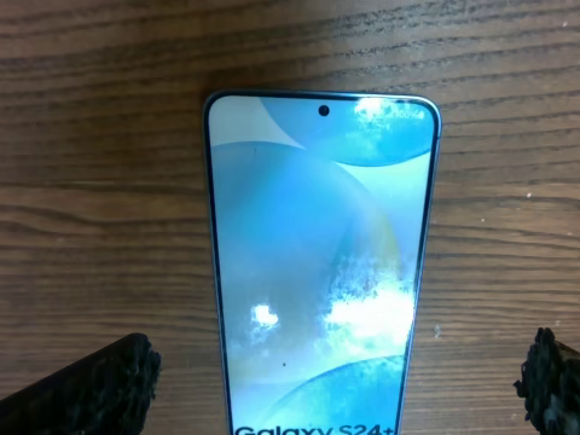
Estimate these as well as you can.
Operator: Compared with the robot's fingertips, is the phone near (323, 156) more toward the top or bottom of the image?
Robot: top
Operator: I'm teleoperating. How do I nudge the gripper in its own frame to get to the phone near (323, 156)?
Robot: left by 7 millimetres; up by 34 millimetres; forward by 53 millimetres
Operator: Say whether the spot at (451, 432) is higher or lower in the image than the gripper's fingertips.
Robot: lower
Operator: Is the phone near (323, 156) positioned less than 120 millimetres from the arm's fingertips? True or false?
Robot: true
